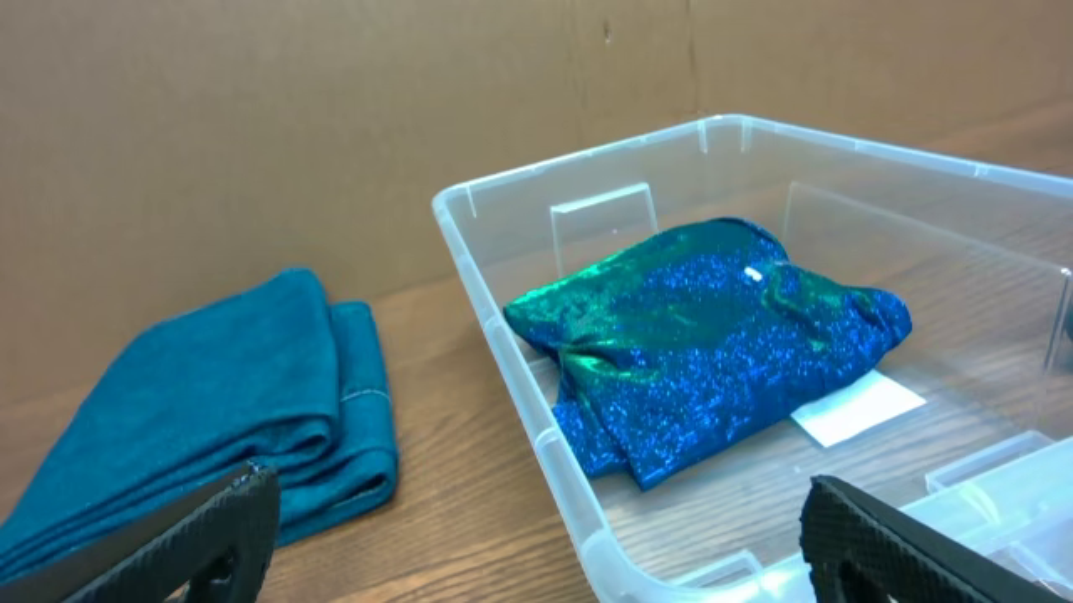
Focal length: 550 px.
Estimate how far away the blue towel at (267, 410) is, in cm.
38.4
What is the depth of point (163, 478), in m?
0.317
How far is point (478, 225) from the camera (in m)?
0.457
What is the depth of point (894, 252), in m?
0.342
